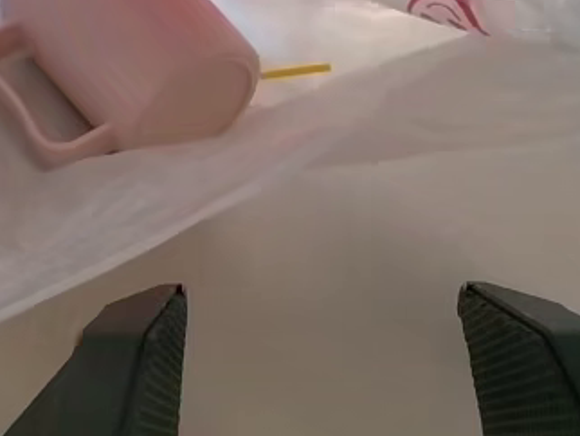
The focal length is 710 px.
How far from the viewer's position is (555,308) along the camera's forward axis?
0.088 meters

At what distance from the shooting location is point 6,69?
0.248m

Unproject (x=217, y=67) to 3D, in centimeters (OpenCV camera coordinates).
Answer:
(-2.4, -4.9, 23.5)

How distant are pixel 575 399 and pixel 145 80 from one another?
0.188 meters

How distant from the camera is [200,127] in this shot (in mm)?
250

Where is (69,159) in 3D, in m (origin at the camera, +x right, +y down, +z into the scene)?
(-0.073, -0.019, 0.232)

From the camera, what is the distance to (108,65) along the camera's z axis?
0.769 ft

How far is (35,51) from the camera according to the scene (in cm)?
25.0

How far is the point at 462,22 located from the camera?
23.2 cm

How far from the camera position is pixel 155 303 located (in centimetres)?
8.7

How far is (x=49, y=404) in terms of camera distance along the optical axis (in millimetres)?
67

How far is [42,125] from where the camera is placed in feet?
0.782

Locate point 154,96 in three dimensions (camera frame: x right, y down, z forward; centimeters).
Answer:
(-4.4, -3.9, 22.8)
